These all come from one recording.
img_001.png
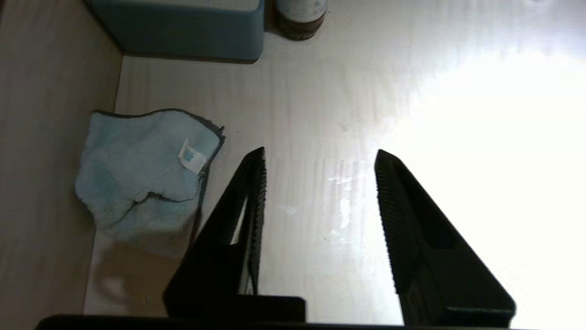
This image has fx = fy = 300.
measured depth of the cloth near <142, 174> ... 26.3 centimetres
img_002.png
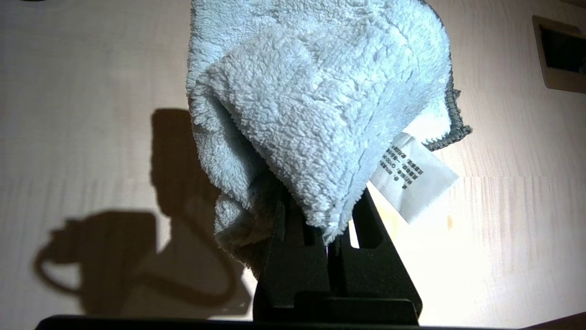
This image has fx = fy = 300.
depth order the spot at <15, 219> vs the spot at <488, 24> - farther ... the spot at <488, 24>
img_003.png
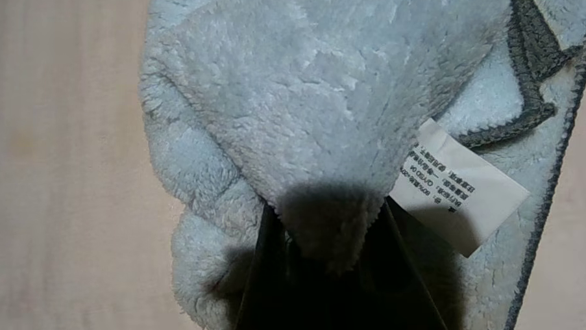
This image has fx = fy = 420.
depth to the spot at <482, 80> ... 12.0 centimetres
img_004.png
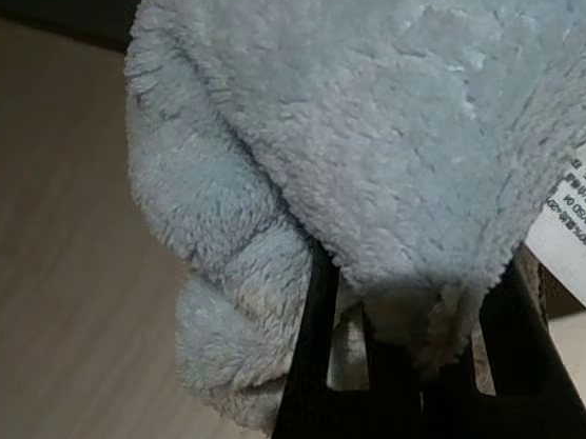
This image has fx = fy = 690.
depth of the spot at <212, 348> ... 12.1 centimetres
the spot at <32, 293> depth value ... 28.7 centimetres
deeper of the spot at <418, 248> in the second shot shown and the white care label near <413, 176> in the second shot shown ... the spot at <418, 248> in the second shot shown
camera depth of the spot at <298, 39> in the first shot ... 37.3 centimetres
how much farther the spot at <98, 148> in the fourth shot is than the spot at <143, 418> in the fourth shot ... 5.7 centimetres
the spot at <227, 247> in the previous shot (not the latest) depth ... 11.9 centimetres
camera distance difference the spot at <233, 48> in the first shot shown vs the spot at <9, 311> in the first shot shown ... 12.5 centimetres
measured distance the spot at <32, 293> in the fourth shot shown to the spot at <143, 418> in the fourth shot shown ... 7.6 centimetres
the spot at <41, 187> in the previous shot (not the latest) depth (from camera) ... 13.8 centimetres
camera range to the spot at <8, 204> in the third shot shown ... 13.7 centimetres
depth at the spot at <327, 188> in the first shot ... 34.2 centimetres
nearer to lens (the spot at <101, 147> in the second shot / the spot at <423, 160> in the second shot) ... the spot at <423, 160> in the second shot
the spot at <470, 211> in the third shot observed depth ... 11.6 centimetres
